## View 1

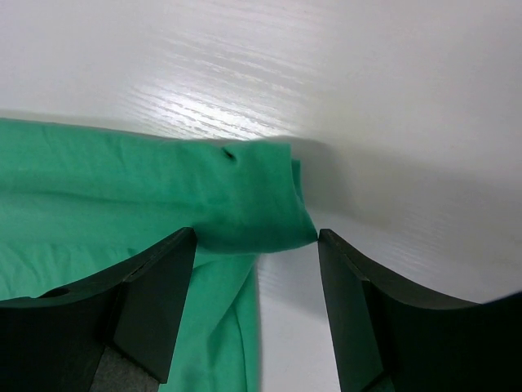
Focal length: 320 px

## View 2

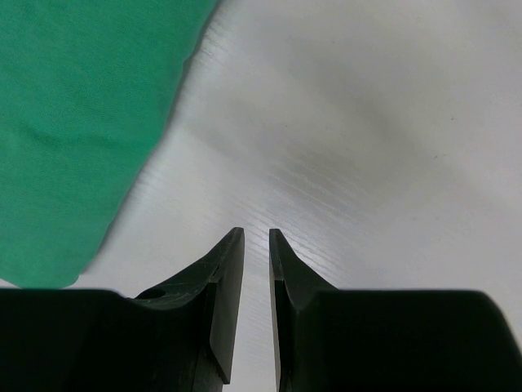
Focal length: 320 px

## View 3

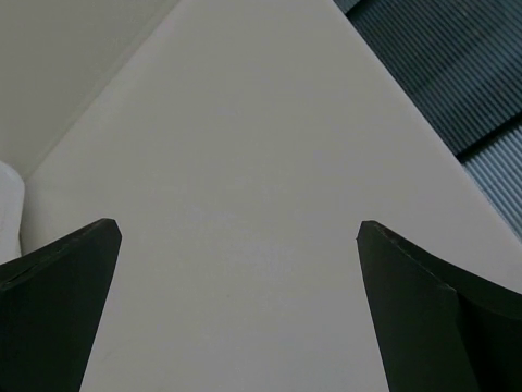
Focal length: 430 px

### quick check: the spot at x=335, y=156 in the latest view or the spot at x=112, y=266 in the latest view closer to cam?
The nearer one is the spot at x=112, y=266 in the latest view.

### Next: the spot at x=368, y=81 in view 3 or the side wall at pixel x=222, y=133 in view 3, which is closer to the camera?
The spot at x=368, y=81 in view 3 is nearer the lens.

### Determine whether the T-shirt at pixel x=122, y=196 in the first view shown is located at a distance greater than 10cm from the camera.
yes

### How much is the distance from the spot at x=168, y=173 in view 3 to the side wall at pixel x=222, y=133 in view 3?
~9.3cm

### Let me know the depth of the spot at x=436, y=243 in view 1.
Roughly 15.5cm from the viewpoint.

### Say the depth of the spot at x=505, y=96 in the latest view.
Roughly 175.5cm.

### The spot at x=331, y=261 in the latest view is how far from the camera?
Somewhere near 36.9cm.

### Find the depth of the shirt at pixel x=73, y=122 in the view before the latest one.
Looks like 14.5cm.

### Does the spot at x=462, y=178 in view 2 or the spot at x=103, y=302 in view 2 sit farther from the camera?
The spot at x=462, y=178 in view 2.

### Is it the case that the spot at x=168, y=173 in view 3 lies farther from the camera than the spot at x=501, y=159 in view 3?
no

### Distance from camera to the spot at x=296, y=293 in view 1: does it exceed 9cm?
yes

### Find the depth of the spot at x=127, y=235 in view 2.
About 19.0cm from the camera.

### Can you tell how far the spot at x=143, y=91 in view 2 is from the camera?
That's 14.4cm.

